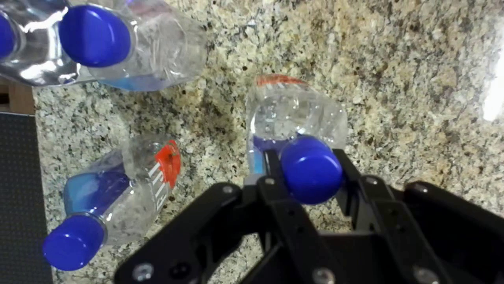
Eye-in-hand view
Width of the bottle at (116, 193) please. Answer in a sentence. The width across the bottle at (116, 193) works out to 2.7 inches.
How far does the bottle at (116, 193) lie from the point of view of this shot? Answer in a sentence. From where the picture was taken, the bottle at (116, 193) is about 8.5 inches away.
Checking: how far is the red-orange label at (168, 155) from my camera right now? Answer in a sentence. The distance between the lens and the red-orange label at (168, 155) is 11.8 inches.
